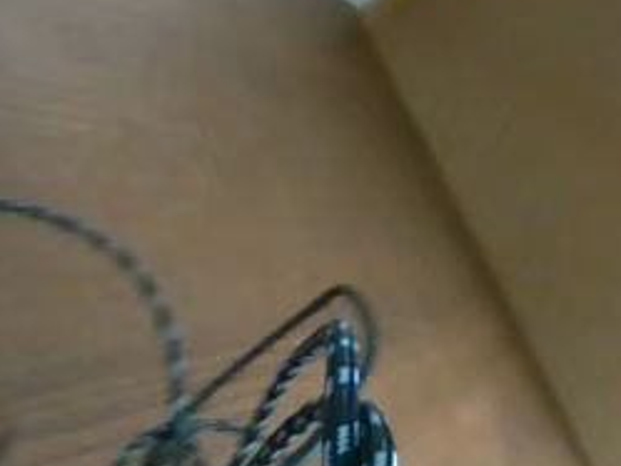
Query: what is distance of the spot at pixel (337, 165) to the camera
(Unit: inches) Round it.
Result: 29 in
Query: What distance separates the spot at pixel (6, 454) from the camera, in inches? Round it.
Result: 11 in
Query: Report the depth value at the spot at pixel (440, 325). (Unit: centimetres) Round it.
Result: 75 cm
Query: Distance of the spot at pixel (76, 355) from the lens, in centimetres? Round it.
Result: 35 cm
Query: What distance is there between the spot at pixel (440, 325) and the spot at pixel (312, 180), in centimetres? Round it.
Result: 20 cm
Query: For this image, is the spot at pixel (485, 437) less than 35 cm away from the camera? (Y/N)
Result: N
